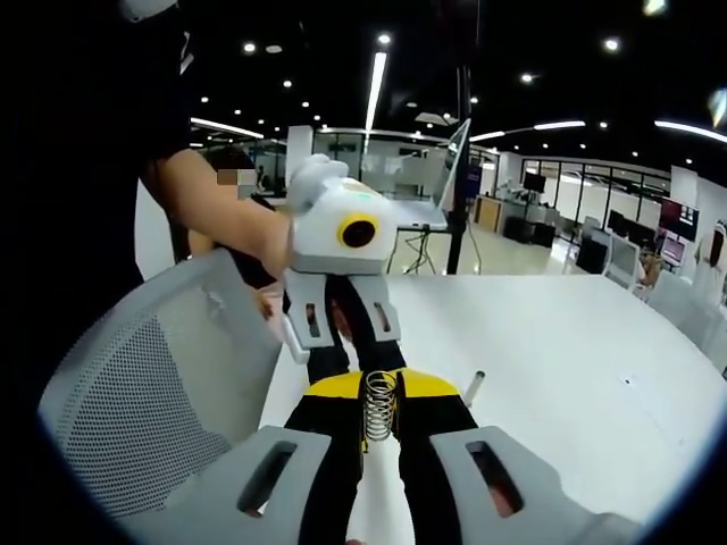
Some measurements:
Given 9000 mm, is the surface at (378, 142) nearer the camera than that? Reply YES or NO. YES
Given 78 mm, is the surface at (337, 211) nearer the camera than that? Reply YES or NO. NO
Given 2000 mm, is the surface at (334, 148) nearer the camera than that? Reply YES or NO. NO
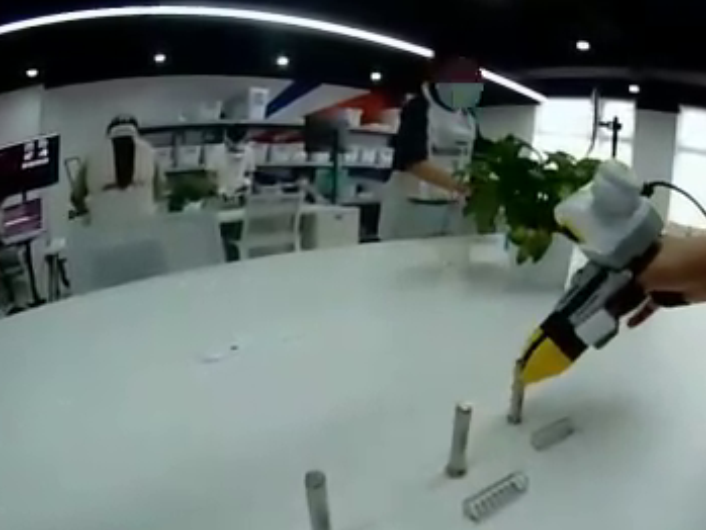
Given 1500 mm, is the surface at (179, 330) nearer the camera than that? Reply YES or NO. YES
Given 10000 mm, is the surface at (363, 146) nearer the camera than that? Reply YES or NO. YES
Given 500 mm, is the surface at (618, 247) nearer the camera than that? Reply YES or NO. YES
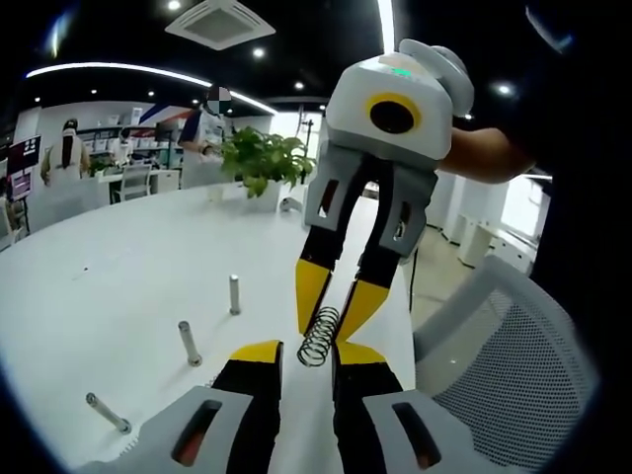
Given 700 mm, is the surface at (215, 164) nearer the camera than that? Reply YES or NO. NO
Given 76 mm, is the surface at (375, 229) nearer the camera than that? Reply YES or NO. NO
Given 300 mm, is the surface at (459, 392) nearer the camera than that? Reply YES or NO. YES
